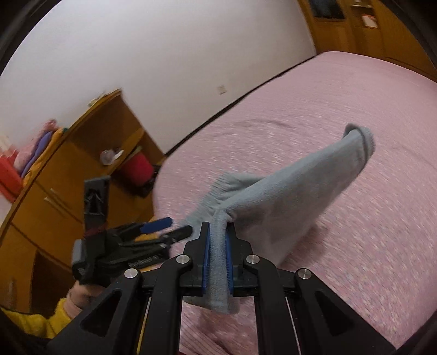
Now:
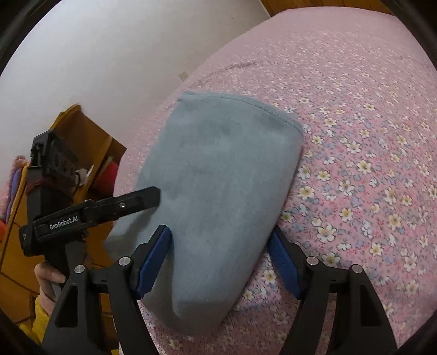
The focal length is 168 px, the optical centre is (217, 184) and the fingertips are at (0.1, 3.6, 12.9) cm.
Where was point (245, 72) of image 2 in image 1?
[278, 132]
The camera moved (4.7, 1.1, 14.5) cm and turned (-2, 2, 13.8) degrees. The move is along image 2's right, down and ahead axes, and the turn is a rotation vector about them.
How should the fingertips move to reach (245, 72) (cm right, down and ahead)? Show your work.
Match in image 1: (278, 132)
Lens distortion: too large to triangulate
Depth ~ 20.6 cm
Right of the camera ~ 4.2 cm
Down from the camera ~ -16.4 cm
Offset = (right, down, depth) - fingertips = (4.2, -16.4, 20.6) - (0.1, 3.6, 12.9) = (4.1, -20.0, 7.7) cm
Would the fingertips close on that exact spot? no
